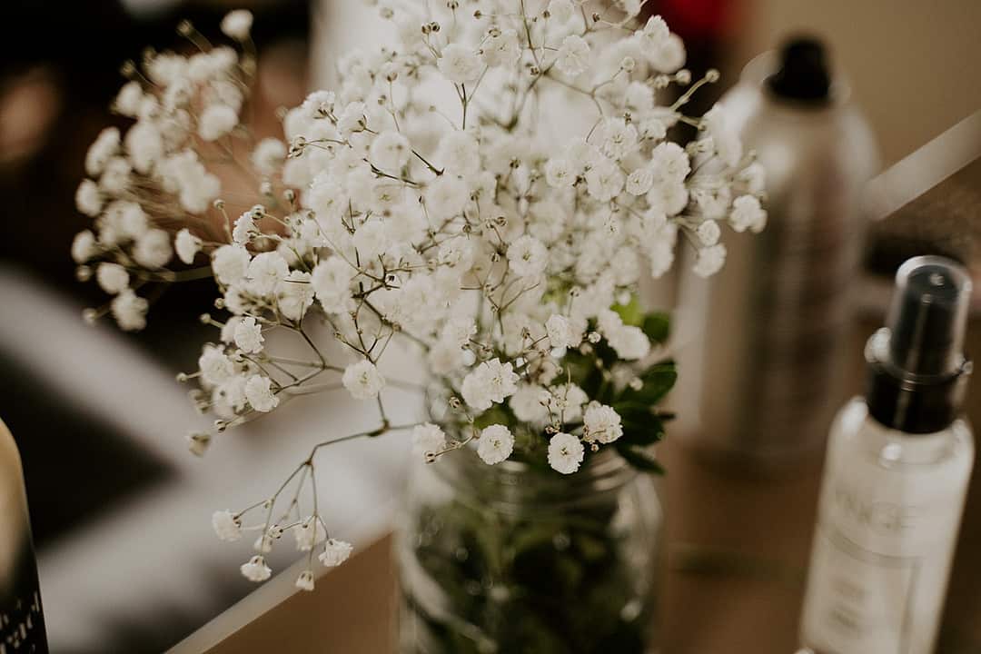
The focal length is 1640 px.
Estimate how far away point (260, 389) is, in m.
0.478
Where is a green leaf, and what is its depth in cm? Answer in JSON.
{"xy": [652, 384], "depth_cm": 53.7}
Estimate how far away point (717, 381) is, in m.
0.729
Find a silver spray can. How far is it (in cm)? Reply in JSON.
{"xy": [780, 271], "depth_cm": 68.9}
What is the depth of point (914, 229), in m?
0.804
